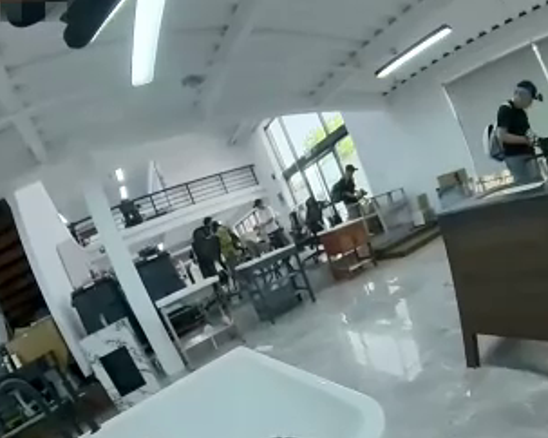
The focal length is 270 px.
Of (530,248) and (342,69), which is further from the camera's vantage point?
(342,69)

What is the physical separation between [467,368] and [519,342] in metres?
0.34

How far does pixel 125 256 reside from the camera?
9.133 ft

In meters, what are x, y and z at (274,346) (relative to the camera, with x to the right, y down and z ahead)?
(-0.008, 1.142, 2.293)

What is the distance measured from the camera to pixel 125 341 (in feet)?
7.14

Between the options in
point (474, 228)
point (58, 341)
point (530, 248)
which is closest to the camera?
point (530, 248)

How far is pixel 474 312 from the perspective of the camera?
0.96 m

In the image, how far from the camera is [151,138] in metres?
3.28

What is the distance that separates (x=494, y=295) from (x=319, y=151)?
4818 mm

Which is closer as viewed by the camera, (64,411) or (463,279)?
(463,279)

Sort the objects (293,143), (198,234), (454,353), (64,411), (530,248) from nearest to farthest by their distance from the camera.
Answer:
(530,248) < (454,353) < (64,411) < (198,234) < (293,143)

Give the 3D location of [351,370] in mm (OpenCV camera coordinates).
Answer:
(475, 886, 1428)

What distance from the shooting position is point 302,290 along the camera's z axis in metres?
3.87

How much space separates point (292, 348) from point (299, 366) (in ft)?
1.25

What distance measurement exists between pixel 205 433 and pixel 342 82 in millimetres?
4511

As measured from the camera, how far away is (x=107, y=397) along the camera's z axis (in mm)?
2219

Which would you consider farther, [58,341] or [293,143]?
[293,143]

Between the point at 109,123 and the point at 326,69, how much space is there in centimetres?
289.5

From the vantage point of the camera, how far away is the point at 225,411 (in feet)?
2.28

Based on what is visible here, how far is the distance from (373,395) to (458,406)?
1.410ft

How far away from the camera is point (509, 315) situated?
0.83 meters

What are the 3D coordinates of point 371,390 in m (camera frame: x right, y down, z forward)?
(0.508, 0.847, 1.154)

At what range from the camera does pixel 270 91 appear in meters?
4.05
